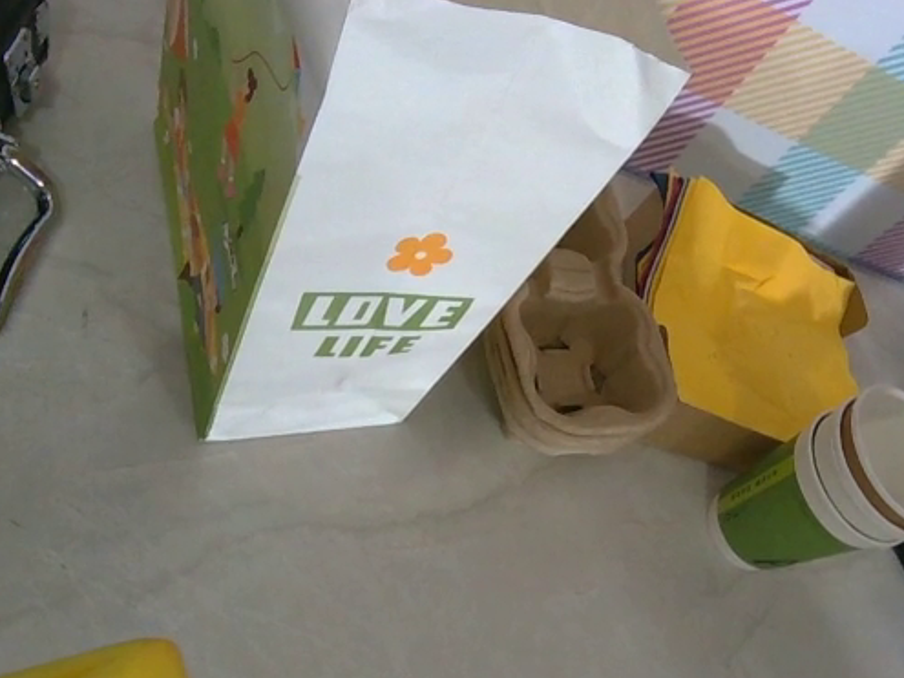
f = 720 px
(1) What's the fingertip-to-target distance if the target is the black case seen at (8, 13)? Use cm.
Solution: 42.6
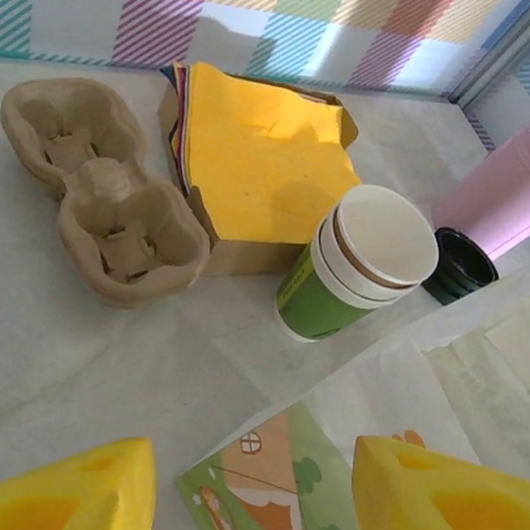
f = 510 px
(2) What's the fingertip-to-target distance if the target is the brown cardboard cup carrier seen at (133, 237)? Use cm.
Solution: 36.5
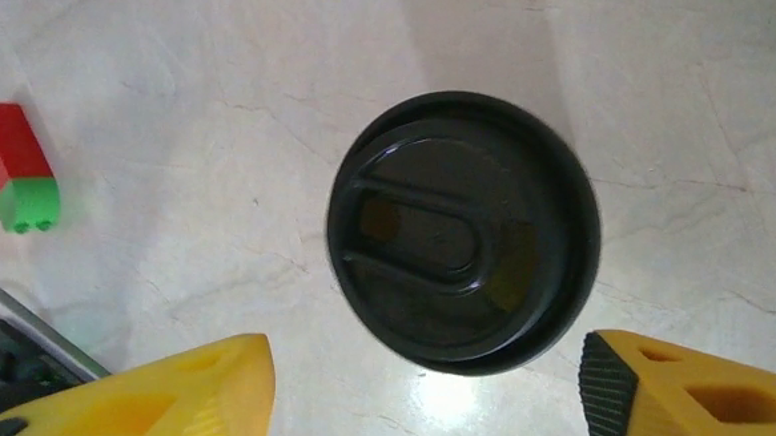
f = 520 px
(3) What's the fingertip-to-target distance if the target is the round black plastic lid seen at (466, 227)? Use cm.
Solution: 6.0
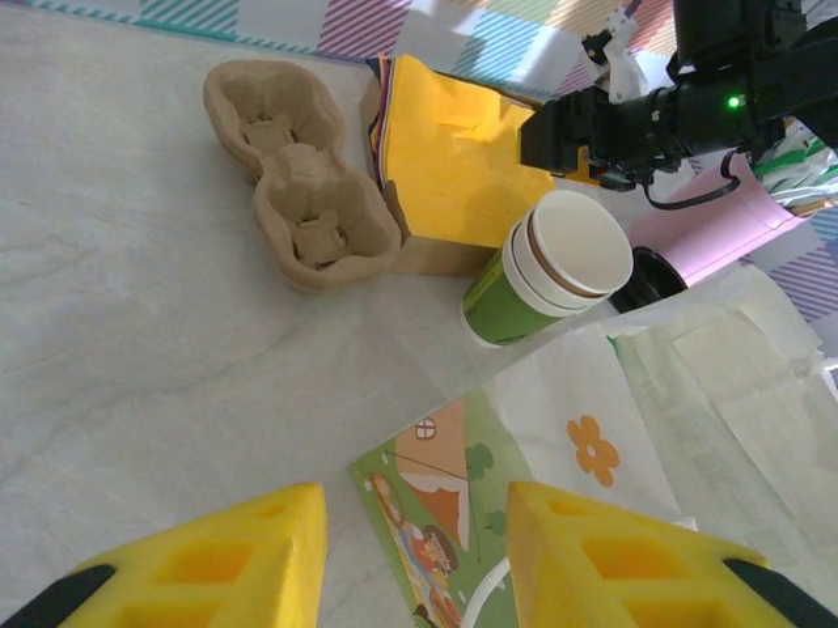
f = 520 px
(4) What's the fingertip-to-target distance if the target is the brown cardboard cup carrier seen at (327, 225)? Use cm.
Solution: 37.5
